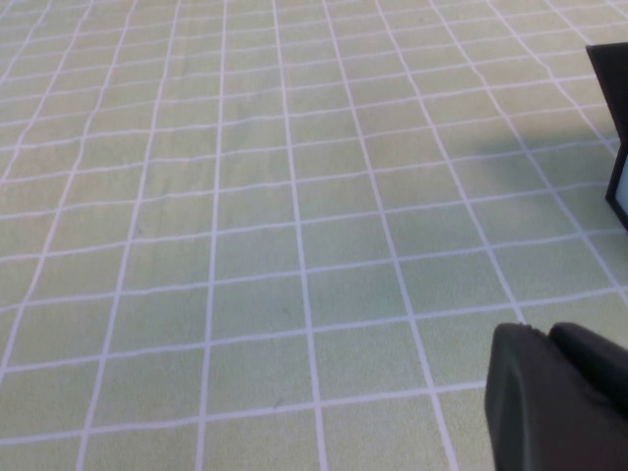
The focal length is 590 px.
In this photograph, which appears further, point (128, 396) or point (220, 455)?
point (128, 396)

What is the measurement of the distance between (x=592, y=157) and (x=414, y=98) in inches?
5.15

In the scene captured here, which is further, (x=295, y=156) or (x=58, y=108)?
(x=58, y=108)

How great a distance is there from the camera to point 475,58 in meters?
0.47

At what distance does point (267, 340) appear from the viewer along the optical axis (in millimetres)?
286

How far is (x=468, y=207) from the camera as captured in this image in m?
0.34

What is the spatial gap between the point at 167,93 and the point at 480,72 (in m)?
0.25

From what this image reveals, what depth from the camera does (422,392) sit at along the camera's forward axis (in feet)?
0.84

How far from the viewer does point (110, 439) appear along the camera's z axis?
256 mm

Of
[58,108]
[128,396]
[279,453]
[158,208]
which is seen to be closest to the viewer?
[279,453]

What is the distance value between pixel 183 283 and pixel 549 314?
18.6 centimetres

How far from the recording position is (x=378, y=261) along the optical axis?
316mm

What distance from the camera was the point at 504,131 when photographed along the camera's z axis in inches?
15.31

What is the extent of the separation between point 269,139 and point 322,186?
70mm

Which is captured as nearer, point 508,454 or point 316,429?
point 508,454

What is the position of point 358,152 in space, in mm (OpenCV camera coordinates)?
(32, -60, 393)

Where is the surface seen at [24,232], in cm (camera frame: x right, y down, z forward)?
(-17.7, -0.7, 36.9)

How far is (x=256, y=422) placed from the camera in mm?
254

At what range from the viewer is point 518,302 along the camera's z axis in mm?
285

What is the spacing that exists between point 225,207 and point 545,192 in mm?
188

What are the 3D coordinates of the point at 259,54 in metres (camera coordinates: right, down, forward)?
(-0.044, -0.164, 0.516)

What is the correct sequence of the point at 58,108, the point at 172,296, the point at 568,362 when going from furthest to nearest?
the point at 58,108
the point at 172,296
the point at 568,362

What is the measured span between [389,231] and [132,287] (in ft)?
0.47
